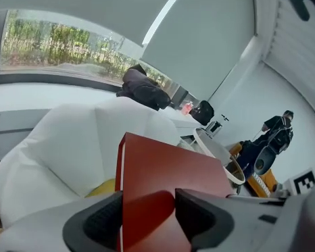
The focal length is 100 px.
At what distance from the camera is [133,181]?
96 mm

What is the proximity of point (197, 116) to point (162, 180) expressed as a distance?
66.64 inches

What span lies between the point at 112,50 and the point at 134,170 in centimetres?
85.0

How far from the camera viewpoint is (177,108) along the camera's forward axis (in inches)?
56.01

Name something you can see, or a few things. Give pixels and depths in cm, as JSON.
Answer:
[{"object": "red cover", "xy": [165, 172], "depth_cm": 11.4}]

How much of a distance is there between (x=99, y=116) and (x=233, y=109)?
2917mm

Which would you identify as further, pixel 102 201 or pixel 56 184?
pixel 56 184

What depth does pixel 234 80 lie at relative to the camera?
162.8cm

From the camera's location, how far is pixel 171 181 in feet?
0.36

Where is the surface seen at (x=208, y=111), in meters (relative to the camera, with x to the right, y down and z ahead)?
(0.864, -0.265, 1.673)

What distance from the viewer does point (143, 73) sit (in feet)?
2.62

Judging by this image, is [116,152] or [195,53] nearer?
[116,152]

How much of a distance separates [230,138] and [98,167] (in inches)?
115.04

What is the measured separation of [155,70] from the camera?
0.75 metres

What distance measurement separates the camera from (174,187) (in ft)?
0.35

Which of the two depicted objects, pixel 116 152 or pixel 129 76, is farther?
pixel 129 76

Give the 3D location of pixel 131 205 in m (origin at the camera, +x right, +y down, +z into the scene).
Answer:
(-0.025, 0.081, 0.082)

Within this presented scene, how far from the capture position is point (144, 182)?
0.325 feet
